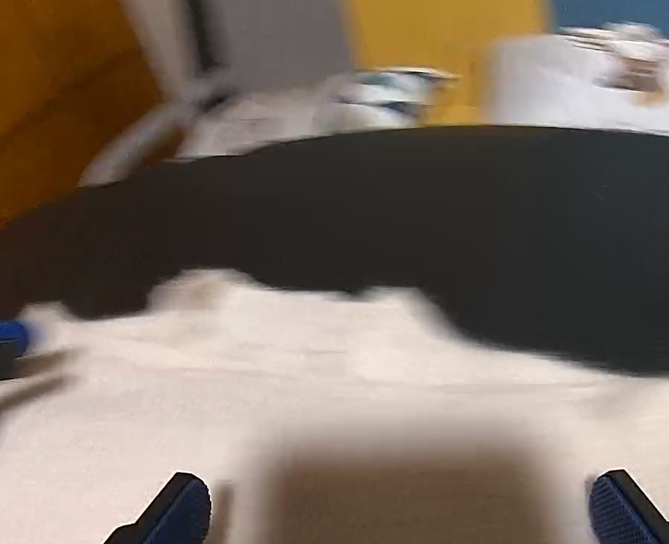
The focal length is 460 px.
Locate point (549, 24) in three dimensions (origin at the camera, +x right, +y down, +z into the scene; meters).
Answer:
(0.358, -0.462, 0.682)

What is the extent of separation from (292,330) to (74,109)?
1.403m

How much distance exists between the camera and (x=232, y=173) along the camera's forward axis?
0.446m

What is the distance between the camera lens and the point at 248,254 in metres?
0.320

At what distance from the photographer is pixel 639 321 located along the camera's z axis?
17.4 centimetres

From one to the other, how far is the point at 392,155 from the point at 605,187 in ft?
0.548

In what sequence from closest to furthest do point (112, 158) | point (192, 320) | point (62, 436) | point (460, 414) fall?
point (460, 414) < point (62, 436) < point (192, 320) < point (112, 158)

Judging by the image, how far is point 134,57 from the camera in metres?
1.395

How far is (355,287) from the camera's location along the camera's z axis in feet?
0.825

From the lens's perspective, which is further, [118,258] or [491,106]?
[491,106]

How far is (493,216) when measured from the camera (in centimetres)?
26.1

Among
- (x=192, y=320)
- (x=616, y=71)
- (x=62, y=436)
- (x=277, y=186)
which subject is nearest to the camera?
(x=62, y=436)

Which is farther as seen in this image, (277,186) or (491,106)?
(491,106)

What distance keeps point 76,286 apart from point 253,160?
214mm

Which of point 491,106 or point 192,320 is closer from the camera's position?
point 192,320

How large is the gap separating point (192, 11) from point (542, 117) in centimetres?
89.6

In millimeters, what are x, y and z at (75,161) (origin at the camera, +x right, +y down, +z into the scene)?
(-809, -372, 1258)

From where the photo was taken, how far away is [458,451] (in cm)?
13.1

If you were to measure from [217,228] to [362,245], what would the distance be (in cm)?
14.1

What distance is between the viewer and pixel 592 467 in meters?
0.111

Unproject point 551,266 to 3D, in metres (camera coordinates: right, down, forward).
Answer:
(0.108, -0.005, 0.217)

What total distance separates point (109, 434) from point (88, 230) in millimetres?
406

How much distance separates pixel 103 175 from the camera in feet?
2.636
